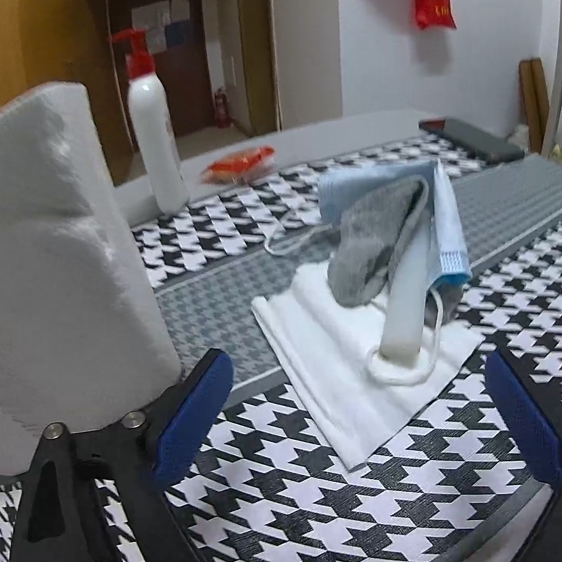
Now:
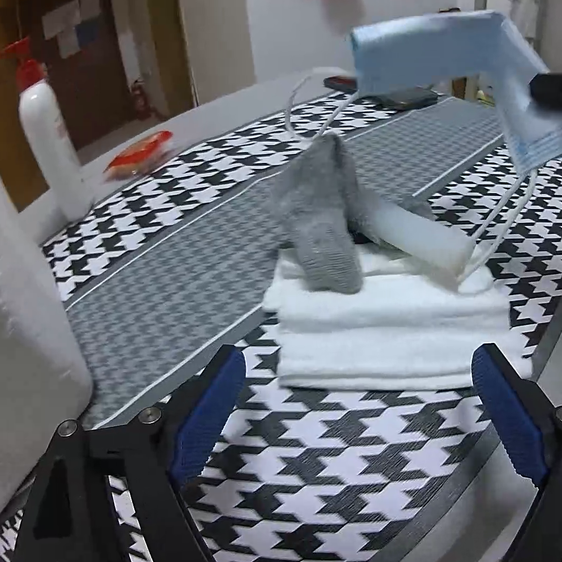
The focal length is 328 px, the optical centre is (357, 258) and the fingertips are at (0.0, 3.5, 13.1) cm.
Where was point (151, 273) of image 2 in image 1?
[252, 279]
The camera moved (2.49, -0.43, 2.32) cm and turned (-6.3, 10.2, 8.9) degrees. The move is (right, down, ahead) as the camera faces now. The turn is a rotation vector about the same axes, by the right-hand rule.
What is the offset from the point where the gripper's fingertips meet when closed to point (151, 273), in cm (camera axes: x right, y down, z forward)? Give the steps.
Match in image 1: (252, 279)
Lens distortion: too large to triangulate
Depth ≈ 18.8 cm
Right of the camera ≈ -13.8 cm
Down from the camera ≈ 1.0 cm
From the fingertips = (right, down, depth) - fingertips = (-13.8, 1.0, 18.8) - (0.0, 3.5, 13.1) = (-13.8, -2.5, 5.7) cm
Would the fingertips close on that exact spot? no
